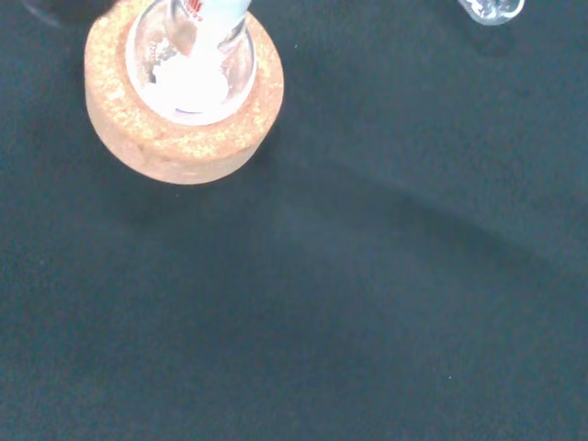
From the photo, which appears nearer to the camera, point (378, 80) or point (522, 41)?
point (378, 80)

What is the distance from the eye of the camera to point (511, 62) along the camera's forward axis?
1.077ft

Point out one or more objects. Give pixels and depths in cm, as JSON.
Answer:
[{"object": "round-bottom flask", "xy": [192, 57], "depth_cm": 20.3}]

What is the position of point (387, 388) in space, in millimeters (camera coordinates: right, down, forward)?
(40, 73, 246)

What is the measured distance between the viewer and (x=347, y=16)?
0.296 m

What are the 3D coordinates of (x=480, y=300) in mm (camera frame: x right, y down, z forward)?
(89, 39, 275)

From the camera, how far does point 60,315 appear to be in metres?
0.210

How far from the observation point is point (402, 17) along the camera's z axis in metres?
0.309

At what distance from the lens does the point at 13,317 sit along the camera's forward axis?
20.5 centimetres

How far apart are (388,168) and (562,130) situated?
12.1 cm

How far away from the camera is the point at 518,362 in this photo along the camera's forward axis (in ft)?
0.896

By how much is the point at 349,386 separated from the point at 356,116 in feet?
0.427

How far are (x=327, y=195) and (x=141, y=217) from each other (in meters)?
0.085

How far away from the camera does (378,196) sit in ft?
0.893

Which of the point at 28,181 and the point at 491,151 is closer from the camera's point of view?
the point at 28,181

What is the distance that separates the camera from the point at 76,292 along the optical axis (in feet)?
0.703

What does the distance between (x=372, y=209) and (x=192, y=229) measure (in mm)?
87

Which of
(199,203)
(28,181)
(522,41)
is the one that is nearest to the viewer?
(28,181)
